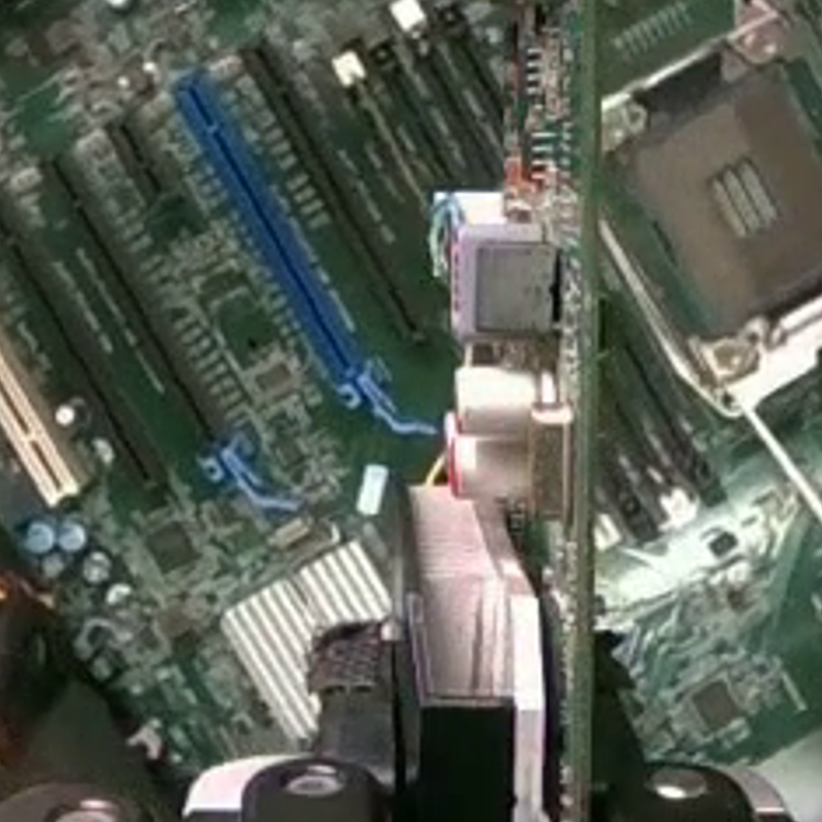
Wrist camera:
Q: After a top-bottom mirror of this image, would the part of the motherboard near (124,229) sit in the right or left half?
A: left
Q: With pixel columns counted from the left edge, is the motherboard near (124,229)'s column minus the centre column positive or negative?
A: negative
